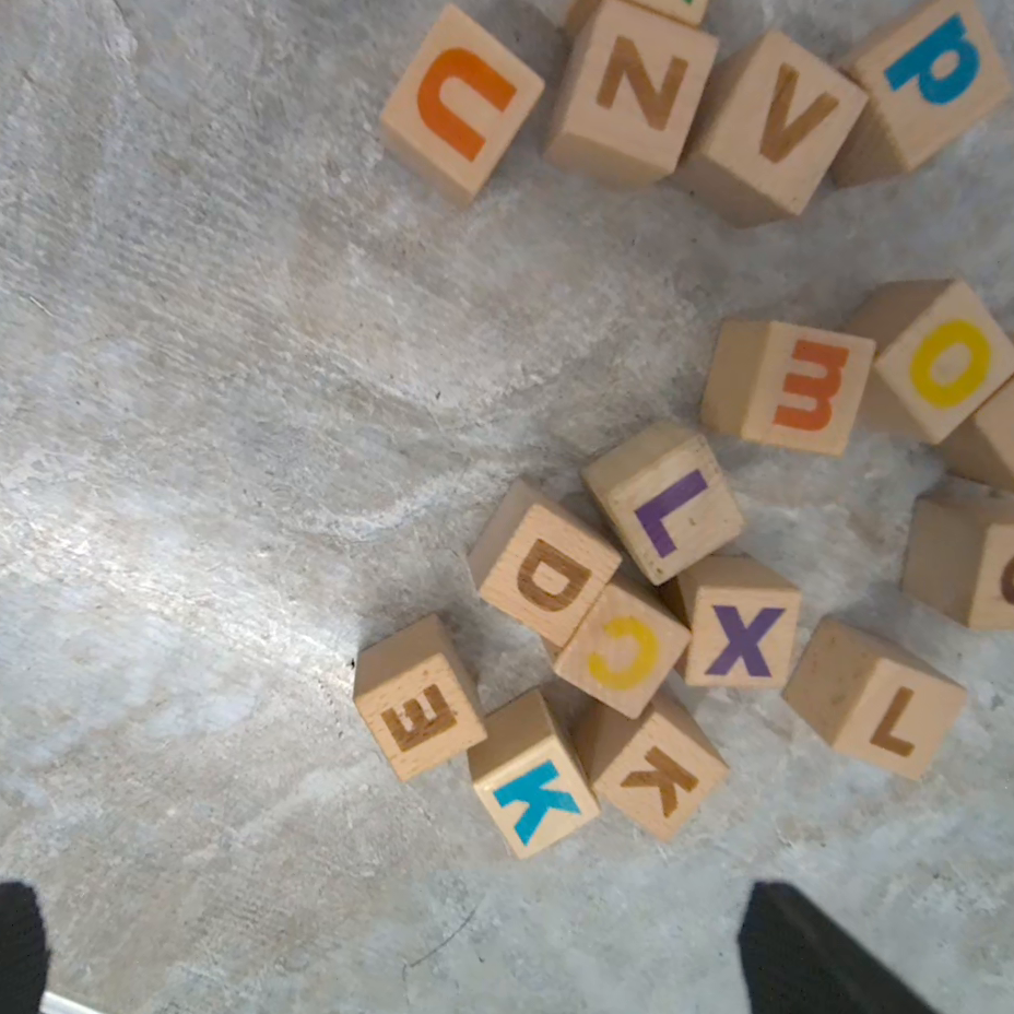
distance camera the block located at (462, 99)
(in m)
About 0.177 m from the camera.
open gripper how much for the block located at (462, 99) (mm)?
I'd say 30 mm.
